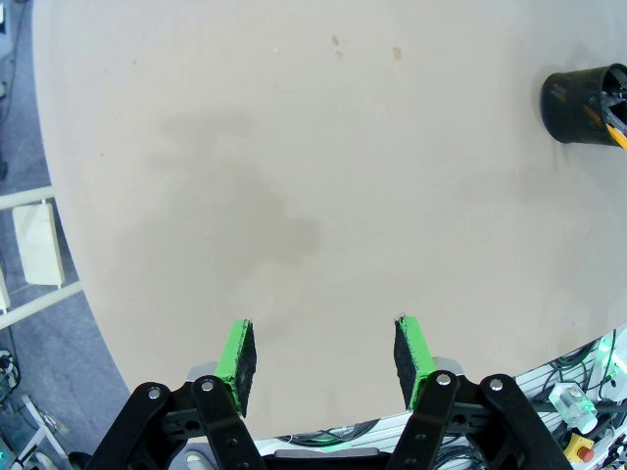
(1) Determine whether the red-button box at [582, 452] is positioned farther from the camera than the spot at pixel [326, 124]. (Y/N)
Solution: Y
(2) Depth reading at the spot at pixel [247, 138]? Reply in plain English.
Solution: It's roughly 0.305 m from the lens.
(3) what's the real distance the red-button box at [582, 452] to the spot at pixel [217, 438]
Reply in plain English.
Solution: I'd say 0.963 m.
